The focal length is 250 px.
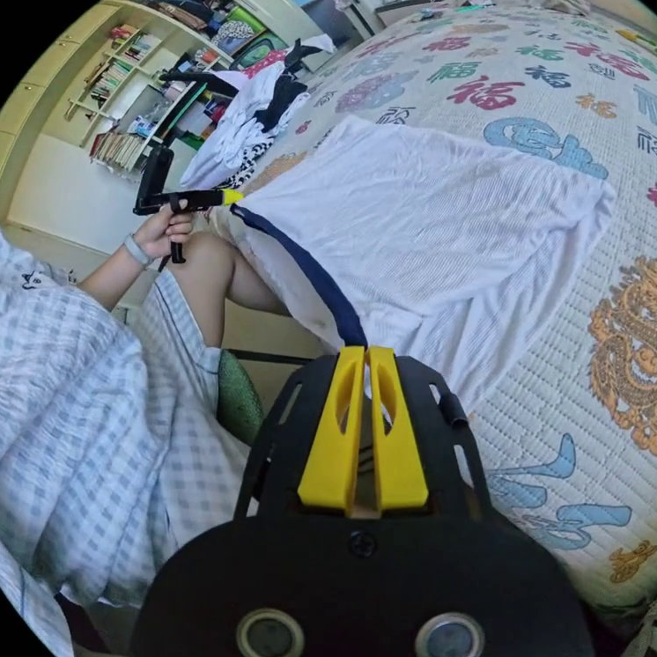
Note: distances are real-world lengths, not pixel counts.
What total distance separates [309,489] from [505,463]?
0.577 feet

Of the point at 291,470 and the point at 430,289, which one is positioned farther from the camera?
the point at 430,289

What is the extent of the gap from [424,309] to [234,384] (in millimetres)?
300

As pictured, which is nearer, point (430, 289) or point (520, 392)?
point (520, 392)

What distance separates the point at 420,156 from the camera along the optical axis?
257 millimetres

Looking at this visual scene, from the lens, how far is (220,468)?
0.234 meters

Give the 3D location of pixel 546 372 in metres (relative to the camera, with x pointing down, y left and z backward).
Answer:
(0.030, -0.163, -0.138)

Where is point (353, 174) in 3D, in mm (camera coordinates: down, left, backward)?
(-217, -29, -316)

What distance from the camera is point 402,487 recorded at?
0.055 metres

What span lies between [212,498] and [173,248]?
1.338ft

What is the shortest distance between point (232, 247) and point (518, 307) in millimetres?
531

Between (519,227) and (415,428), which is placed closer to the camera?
(415,428)

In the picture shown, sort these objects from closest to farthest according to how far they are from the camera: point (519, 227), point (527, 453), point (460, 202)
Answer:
point (527, 453)
point (519, 227)
point (460, 202)

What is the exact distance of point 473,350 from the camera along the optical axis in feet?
0.583

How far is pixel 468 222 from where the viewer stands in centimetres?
20.5

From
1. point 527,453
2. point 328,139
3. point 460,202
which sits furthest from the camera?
point 328,139

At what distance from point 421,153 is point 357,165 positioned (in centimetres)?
9.7

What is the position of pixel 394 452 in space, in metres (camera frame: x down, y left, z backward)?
(0.036, -0.019, -0.065)

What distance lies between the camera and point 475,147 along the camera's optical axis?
0.213 metres

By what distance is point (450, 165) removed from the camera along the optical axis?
9.03 inches

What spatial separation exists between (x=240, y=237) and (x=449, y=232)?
1.368 feet

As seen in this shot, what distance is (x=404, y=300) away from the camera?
8.64 inches

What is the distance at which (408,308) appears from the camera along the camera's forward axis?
215 mm
